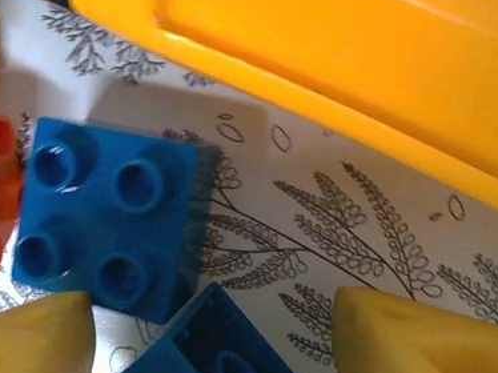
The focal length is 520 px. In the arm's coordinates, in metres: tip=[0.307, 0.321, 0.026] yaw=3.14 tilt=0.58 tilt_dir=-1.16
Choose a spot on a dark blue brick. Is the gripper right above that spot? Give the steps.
Dark blue brick: at (116, 201)
Going straight down, the gripper lands at: (214, 313)
Gap right in the picture ≈ -0.014 m
Gap up in the picture ≈ 0.021 m
Picture right, in the arm's axes = (cos(yaw), sin(yaw)) = (cos(3.14), sin(3.14)) = (-1.000, 0.002)
Picture up, in the arm's axes = (-sin(yaw), cos(yaw)) = (-0.002, -1.000)
Move = gap right * picture right + gap up * picture up = -0.014 * (-1.000, 0.002) + 0.021 * (-0.002, -1.000) = (0.014, -0.021) m
New position = tip + move = (0.307, 0.321) + (0.014, -0.021) = (0.321, 0.300) m
Distance to move = sqrt(0.014^2 + (-0.021)^2) = 0.025 m
Lined up (within 0.02 m)? 0.025 >= 0.02, so no
